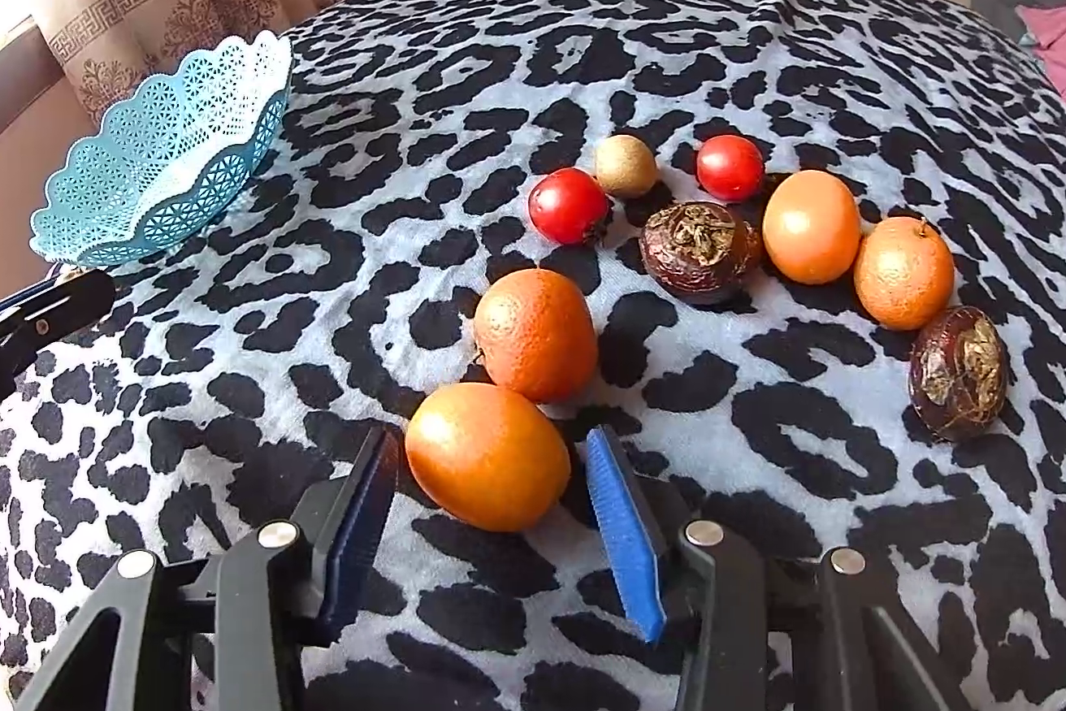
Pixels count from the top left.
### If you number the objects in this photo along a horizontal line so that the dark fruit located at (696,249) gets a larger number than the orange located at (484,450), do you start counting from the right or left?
left

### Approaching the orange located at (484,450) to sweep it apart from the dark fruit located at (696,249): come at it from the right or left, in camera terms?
right

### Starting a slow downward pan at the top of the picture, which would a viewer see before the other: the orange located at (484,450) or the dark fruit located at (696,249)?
the dark fruit

